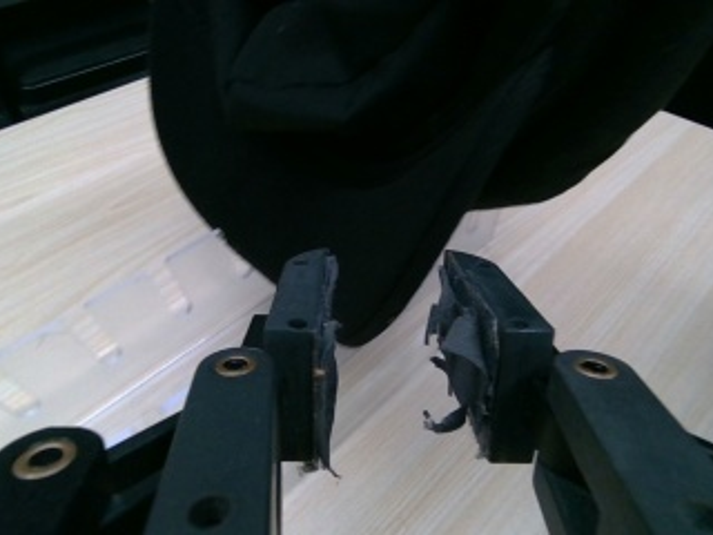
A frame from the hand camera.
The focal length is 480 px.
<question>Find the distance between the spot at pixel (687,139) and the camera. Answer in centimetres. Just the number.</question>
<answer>40.9</answer>
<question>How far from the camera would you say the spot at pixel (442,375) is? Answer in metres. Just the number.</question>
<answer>0.256</answer>
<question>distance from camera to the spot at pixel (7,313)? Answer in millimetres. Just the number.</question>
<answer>278</answer>
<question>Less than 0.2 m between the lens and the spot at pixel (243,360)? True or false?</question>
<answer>True.</answer>
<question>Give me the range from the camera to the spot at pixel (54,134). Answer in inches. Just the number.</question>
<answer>15.8</answer>
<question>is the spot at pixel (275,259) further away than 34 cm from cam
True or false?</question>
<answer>False.</answer>
